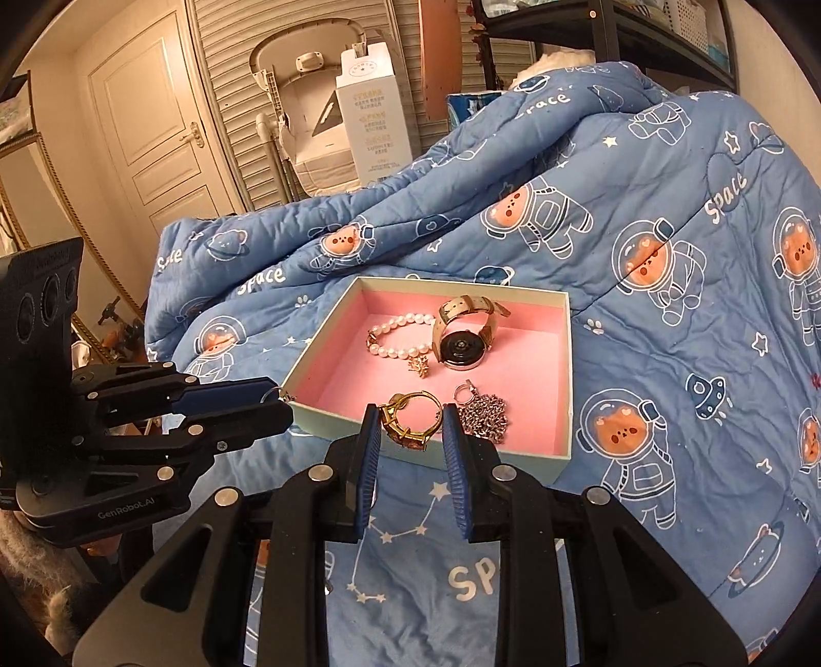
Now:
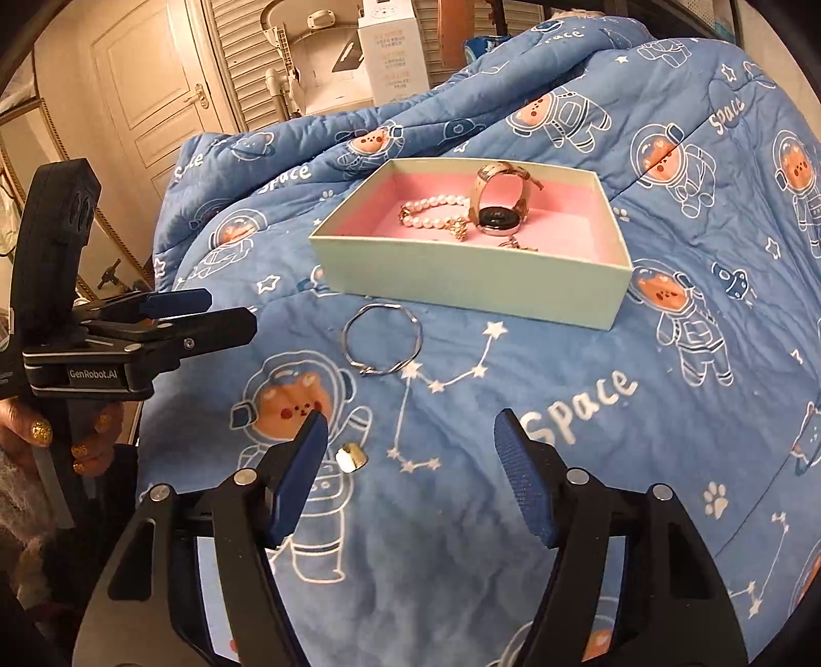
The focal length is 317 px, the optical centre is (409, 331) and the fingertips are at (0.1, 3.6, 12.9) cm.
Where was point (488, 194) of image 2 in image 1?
[453, 324]
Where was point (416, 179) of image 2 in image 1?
[384, 296]
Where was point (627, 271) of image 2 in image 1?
[563, 461]
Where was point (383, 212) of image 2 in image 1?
[350, 337]
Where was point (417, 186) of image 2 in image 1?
[385, 302]
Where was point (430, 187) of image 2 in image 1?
[398, 305]
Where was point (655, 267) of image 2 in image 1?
[620, 398]
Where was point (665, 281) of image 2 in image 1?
[627, 414]
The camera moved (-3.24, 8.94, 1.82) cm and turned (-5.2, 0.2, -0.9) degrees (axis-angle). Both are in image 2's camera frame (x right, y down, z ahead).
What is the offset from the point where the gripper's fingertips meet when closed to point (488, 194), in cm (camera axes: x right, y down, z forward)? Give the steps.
In image 1: (453, 324)
Lens distortion: too large to triangulate
Estimated depth ≈ 27.9 cm
Right of the camera ≈ 7.6 cm
Down from the camera ≈ -13.2 cm
From the fingertips = (right, down, depth) - fingertips = (7.6, -13.2, 27.9) - (0.1, 3.6, 12.9) = (7.5, -16.8, 15.0) cm
Between the fingers? no
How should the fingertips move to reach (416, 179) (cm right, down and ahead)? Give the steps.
In image 1: (384, 296)
Lens distortion: too large to triangulate
Estimated depth ≈ 29.2 cm
Right of the camera ≈ 0.7 cm
Down from the camera ≈ -15.3 cm
From the fingertips = (right, down, depth) - fingertips = (0.7, -15.3, 29.2) - (0.1, 3.6, 12.9) = (0.6, -18.9, 16.3) cm
Between the fingers? no
